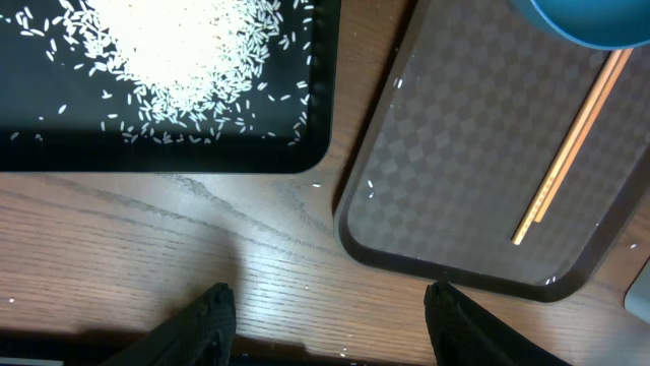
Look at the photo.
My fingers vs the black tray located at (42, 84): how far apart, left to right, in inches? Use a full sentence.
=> Seen from the wrist camera, the black tray located at (42, 84) is offset from the fingertips by 7.0 in to the left.
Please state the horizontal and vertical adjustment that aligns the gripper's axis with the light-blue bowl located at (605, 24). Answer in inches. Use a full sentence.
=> The in-plane displacement from the gripper axis to the light-blue bowl located at (605, 24) amounts to 8.1 in to the right and 2.8 in up.
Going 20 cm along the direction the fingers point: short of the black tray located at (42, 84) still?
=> No
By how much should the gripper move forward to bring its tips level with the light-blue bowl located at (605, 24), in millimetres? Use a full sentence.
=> To be level with the light-blue bowl located at (605, 24), the gripper must still advance 199 mm.
